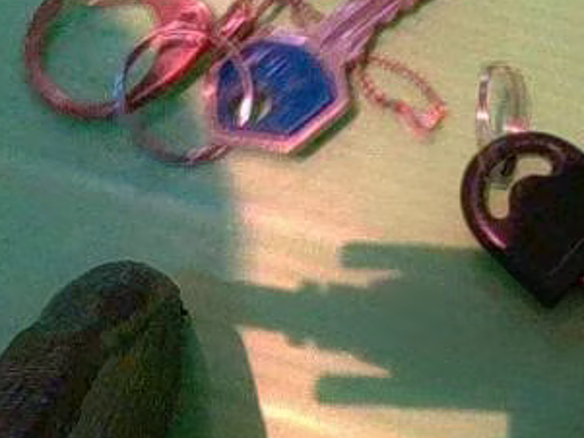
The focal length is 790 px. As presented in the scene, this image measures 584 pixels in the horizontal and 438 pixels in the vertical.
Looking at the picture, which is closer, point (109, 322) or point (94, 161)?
point (109, 322)

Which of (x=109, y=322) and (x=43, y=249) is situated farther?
(x=43, y=249)

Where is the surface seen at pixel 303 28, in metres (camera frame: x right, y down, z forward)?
(0.002, -0.028, 0.117)

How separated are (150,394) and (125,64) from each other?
5.2 cm

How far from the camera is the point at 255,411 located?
0.341 ft

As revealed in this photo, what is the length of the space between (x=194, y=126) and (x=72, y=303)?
3.8 centimetres

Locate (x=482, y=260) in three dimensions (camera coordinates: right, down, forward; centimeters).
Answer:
(2.7, 0.6, 10.7)

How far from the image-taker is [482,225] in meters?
0.102

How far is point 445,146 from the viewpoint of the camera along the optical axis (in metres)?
0.113

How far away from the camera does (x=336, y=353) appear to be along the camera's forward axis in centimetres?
10.5

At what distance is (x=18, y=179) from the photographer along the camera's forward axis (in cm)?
12.0

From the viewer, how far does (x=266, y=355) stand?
106 millimetres

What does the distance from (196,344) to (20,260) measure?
0.094 feet

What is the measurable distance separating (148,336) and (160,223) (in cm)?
3.0

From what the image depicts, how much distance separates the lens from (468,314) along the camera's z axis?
105 mm

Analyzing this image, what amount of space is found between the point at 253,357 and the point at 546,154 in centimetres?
4.9

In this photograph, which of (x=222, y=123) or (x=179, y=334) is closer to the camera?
(x=179, y=334)

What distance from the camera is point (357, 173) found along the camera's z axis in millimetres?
113

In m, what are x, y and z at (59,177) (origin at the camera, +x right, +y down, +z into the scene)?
(-0.033, -0.006, 0.119)

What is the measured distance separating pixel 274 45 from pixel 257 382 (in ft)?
0.157

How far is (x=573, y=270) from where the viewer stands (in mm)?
98
